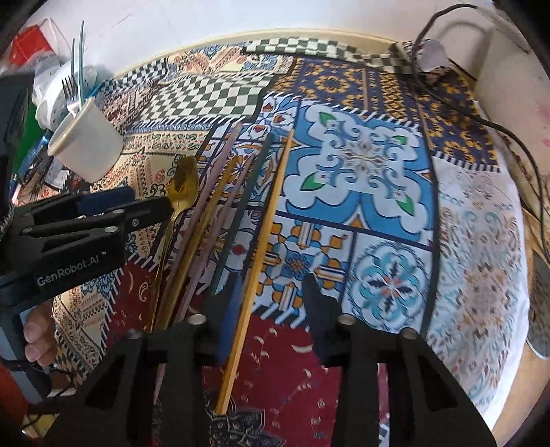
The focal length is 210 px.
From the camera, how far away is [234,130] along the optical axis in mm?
195

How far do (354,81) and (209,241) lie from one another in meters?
0.251

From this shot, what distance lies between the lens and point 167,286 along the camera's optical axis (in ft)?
0.485

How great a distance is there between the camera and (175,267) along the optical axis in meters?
0.152

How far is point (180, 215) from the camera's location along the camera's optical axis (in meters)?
0.170

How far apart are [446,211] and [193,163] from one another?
219 mm

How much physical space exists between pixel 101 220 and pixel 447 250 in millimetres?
229

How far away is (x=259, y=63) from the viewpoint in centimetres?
24.6

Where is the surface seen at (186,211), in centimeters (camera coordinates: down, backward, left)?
(-1.3, -17.0, 7.0)

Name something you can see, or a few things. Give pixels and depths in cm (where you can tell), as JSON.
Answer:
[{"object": "cup", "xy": [89, 144]}, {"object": "spoon", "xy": [183, 189], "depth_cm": 16.4}, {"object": "white perforated holder", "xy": [58, 92]}, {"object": "yellow chopstick", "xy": [264, 240], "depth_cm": 14.7}]

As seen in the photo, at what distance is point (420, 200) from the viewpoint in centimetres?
13.7

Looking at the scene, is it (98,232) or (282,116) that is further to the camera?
(282,116)

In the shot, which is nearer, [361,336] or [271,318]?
[361,336]

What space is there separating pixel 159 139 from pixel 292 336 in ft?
0.806

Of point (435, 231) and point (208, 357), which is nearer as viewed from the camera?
point (208, 357)

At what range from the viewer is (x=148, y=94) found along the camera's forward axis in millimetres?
281

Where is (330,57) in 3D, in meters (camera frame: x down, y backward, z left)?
(-0.245, -0.224, -0.089)

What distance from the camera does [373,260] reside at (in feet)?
0.423
